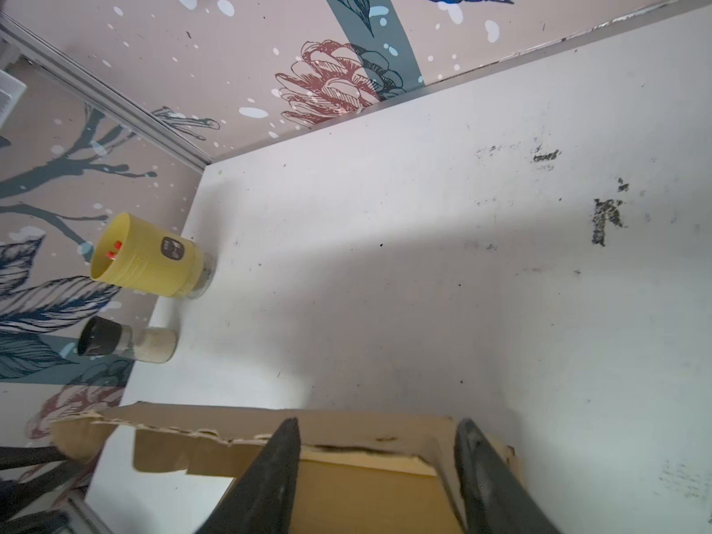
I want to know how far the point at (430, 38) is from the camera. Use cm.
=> 42.6 cm, roughly.
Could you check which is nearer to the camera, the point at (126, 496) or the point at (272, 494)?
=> Going with the point at (272, 494).
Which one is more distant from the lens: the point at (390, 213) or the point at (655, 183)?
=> That's the point at (390, 213).
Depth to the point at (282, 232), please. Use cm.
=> Approximately 54.4 cm.
